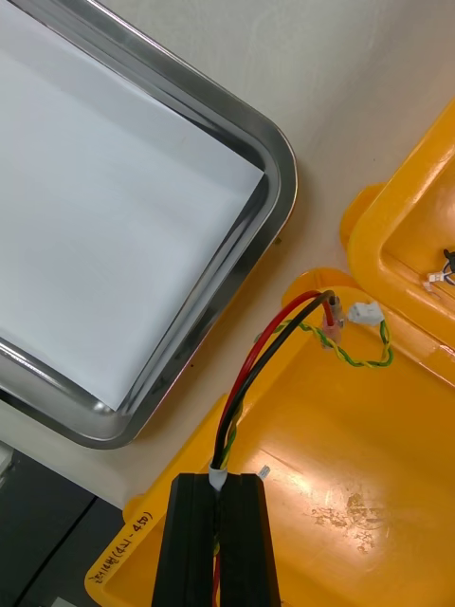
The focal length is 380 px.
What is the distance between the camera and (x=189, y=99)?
0.196 m

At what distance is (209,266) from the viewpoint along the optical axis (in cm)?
24.8

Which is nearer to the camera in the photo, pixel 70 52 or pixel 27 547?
pixel 70 52

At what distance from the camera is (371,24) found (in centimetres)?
19.6

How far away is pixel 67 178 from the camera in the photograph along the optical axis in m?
0.242

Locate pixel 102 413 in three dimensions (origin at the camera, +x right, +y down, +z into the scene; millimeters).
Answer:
(-92, 86, 293)

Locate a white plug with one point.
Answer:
[362,312]

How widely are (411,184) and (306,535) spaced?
29.7 cm

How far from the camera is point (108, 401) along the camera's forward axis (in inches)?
11.68

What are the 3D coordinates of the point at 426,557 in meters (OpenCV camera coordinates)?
(0.173, 0.213, 0.309)

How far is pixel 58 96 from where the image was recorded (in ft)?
0.739

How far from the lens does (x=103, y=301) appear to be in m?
0.269

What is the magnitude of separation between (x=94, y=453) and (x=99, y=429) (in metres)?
0.059

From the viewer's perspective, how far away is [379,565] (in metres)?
0.319

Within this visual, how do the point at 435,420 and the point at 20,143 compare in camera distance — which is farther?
the point at 435,420

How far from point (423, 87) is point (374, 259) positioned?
0.362ft

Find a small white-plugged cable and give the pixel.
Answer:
(442,272)

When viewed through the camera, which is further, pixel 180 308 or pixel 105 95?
pixel 180 308

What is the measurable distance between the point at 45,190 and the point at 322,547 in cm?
36.0
